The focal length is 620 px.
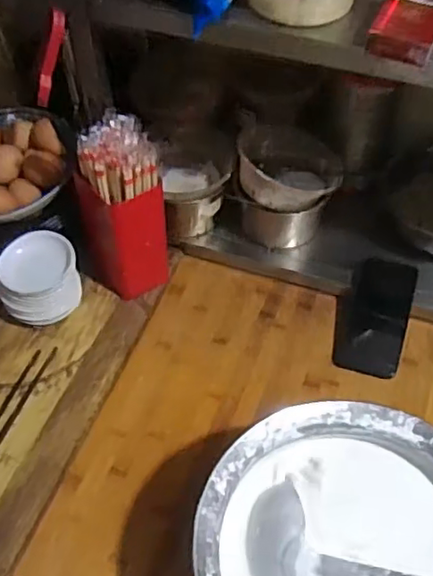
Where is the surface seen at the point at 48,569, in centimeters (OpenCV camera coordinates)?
(-17.3, 29.0, 61.9)

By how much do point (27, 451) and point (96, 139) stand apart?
1.164 feet

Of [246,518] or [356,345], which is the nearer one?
[246,518]

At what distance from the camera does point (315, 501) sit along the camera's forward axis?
560 millimetres

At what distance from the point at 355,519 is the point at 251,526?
0.315 feet

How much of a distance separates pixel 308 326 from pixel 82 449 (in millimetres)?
328

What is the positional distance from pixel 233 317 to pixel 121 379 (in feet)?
0.569

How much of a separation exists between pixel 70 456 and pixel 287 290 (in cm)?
36.1

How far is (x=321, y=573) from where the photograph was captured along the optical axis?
0.503 meters

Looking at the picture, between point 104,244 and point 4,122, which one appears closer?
point 104,244

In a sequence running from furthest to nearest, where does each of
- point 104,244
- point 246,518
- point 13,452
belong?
point 104,244 → point 13,452 → point 246,518

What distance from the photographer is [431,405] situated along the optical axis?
74.1 centimetres

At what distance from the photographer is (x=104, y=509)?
661 millimetres

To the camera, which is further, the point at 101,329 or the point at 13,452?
the point at 101,329

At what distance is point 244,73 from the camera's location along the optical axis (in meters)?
0.920

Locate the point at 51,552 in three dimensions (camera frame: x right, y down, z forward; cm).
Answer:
(-17.2, 27.6, 62.8)

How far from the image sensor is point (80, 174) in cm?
71.2

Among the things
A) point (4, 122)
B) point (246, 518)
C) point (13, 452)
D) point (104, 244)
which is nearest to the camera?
point (246, 518)

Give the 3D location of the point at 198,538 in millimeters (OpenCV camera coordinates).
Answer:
(-15, 209, 501)

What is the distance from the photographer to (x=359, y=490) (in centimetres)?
57.1

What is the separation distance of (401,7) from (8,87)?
0.627 meters

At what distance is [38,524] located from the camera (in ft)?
2.093

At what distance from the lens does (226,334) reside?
2.655 ft
